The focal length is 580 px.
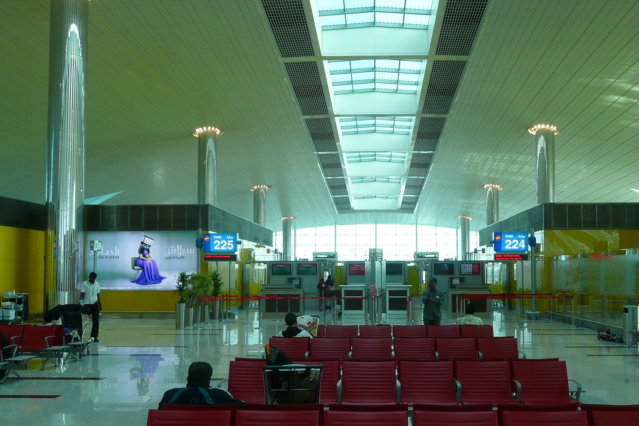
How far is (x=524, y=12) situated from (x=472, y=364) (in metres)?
12.1

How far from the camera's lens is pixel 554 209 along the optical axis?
2105 centimetres

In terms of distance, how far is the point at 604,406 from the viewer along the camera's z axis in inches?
148

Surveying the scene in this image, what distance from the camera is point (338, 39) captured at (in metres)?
18.8

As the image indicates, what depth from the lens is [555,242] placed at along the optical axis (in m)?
21.1

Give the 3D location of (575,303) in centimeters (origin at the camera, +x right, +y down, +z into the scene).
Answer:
(889, 314, 1934)

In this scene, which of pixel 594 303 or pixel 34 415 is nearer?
pixel 34 415

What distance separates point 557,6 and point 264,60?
29.5ft

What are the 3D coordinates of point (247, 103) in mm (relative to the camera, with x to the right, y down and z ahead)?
(-2731, -4199, 22516)

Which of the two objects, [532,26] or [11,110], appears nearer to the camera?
[532,26]

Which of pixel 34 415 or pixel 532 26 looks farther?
pixel 532 26

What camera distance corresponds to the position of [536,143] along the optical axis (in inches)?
962

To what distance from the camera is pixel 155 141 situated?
26353 mm

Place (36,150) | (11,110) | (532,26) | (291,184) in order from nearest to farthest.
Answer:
(532,26), (11,110), (36,150), (291,184)

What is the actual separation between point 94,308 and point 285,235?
40.0 m

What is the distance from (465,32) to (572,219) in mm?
8662

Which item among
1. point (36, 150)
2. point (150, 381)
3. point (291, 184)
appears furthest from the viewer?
point (291, 184)

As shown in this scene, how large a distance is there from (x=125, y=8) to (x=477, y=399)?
44.1 feet

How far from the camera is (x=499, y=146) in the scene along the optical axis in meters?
27.8

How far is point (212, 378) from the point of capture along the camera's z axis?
29.8 ft

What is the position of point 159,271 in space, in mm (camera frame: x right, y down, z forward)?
(-6040, 2225, 22333)

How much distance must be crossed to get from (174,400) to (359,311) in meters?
16.9

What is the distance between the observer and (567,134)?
24.1m
